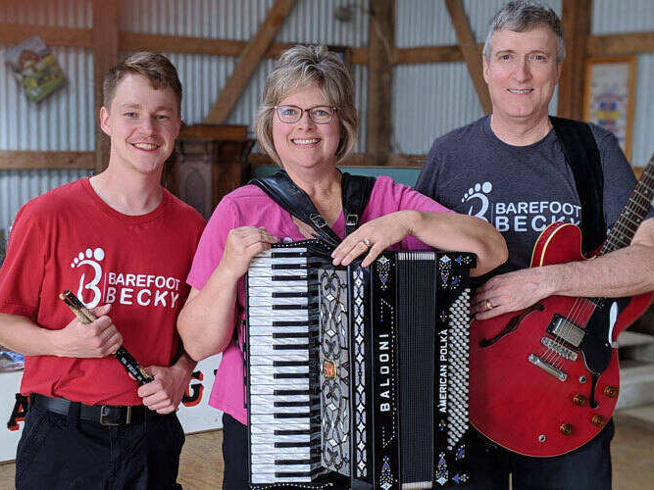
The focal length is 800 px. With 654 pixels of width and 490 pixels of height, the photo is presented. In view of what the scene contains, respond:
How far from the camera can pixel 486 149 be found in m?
2.48

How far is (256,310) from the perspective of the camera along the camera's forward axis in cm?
198

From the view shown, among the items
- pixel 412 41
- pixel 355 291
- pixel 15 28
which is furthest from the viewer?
pixel 412 41

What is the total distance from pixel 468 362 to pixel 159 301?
870mm

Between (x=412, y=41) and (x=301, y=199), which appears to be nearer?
(x=301, y=199)

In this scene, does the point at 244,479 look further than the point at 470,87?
No

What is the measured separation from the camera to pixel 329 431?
2021 millimetres

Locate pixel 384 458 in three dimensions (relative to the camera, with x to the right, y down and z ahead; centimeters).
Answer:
(15, 54, 201)

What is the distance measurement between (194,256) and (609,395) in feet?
4.28

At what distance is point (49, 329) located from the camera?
2.16 meters

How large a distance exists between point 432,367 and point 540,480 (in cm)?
65

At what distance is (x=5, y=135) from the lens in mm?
9513

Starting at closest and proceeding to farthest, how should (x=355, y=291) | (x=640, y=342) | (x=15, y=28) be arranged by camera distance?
(x=355, y=291)
(x=640, y=342)
(x=15, y=28)

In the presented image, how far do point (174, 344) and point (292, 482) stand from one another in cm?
56

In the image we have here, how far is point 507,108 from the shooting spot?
2397 mm

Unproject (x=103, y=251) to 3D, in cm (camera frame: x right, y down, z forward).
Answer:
(-62, 2, 220)

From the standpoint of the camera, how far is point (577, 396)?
2.37 m

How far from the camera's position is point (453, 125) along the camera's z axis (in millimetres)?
11009

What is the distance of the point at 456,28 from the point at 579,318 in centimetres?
904

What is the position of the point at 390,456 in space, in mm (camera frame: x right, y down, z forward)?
(161, 535, 2014)

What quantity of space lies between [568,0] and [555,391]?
7211mm

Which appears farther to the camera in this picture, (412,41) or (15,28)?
(412,41)

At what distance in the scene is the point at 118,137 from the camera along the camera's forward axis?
7.28 ft
